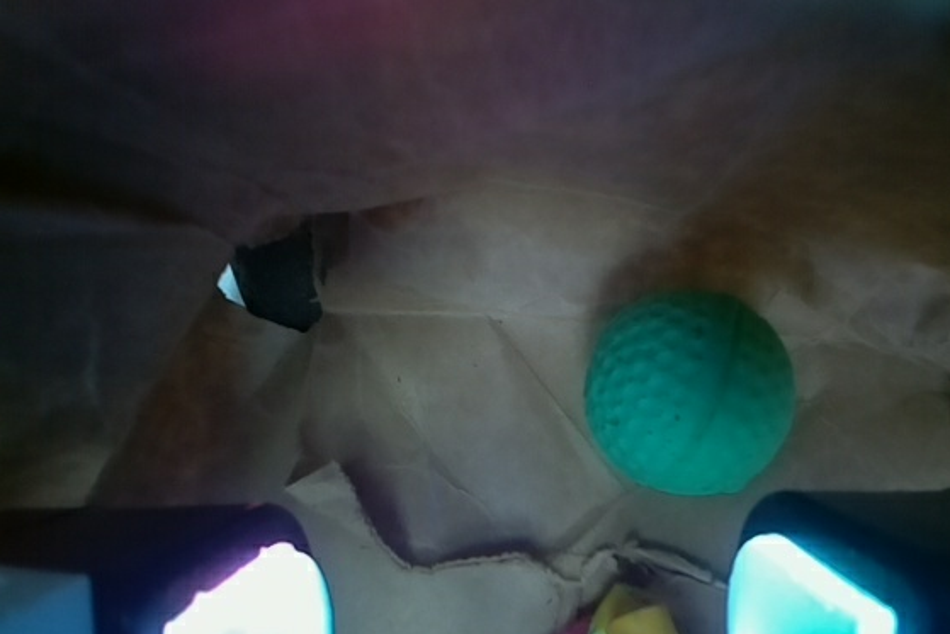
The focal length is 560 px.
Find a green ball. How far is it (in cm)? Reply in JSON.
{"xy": [690, 390], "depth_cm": 10.1}
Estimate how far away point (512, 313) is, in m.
0.138
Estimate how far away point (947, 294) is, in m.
0.107
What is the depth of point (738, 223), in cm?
11.1
